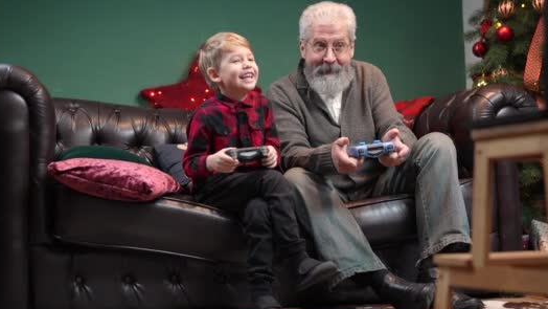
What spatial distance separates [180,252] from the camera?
2379 millimetres

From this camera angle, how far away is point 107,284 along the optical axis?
237 centimetres

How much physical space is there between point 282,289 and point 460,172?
81 centimetres

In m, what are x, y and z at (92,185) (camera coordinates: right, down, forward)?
(-0.53, 0.09, 2.27)

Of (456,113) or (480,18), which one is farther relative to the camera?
(480,18)

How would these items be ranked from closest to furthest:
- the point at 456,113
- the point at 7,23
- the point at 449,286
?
1. the point at 449,286
2. the point at 456,113
3. the point at 7,23

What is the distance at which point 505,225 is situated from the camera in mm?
2734

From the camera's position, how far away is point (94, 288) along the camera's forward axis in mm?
2358

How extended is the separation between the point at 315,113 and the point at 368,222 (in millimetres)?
450

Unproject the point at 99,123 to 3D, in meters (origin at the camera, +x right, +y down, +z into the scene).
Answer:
(-0.69, -0.12, 3.04)

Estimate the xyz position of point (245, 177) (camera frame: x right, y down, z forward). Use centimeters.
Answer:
(-9, 7, 234)

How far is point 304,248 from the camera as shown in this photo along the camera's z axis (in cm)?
231

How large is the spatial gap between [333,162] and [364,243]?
0.26m

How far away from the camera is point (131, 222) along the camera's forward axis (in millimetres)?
2318

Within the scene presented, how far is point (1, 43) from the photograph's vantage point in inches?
141

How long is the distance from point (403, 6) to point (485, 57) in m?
0.94

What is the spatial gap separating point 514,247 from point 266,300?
1.03 m

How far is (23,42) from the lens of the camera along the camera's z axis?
3630 millimetres

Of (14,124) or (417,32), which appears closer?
(14,124)

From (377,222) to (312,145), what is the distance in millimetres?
367

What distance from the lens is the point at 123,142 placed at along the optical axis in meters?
3.06

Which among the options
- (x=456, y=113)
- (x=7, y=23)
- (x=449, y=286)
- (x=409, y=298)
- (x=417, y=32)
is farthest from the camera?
(x=417, y=32)
